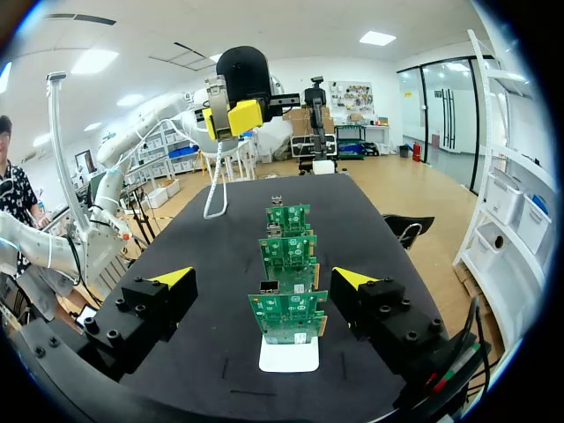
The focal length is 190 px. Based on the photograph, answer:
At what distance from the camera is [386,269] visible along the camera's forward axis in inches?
11.58

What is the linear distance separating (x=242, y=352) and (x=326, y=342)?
11.9 centimetres

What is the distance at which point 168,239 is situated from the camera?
1.623 ft

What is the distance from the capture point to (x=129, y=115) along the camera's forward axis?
4.16 m

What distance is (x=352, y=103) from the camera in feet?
11.41

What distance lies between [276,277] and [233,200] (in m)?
0.49

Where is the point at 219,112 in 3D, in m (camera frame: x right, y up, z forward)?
(-0.039, 0.072, 0.127)

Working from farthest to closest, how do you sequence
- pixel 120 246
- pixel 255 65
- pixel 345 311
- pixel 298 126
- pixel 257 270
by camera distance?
1. pixel 298 126
2. pixel 120 246
3. pixel 257 270
4. pixel 255 65
5. pixel 345 311

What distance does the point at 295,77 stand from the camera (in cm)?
336.0

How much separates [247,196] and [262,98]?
1.711 ft

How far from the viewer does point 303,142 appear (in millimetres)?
3113

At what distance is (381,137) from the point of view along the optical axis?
12.121 ft

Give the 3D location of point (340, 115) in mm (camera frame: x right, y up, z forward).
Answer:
(1592, 2051, 3640)

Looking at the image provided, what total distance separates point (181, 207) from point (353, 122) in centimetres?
393.5

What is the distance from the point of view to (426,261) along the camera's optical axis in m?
1.03

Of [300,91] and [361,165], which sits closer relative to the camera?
[361,165]

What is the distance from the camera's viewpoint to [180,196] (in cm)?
314.0

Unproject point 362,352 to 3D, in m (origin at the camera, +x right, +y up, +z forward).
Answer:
(0.126, -0.200, 0.171)

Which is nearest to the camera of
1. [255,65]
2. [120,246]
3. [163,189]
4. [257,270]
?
[255,65]

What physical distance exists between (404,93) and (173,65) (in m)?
5.39

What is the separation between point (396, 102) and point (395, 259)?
490.5 centimetres

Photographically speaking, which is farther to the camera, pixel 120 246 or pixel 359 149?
pixel 359 149

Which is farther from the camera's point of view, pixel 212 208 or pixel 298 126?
pixel 298 126
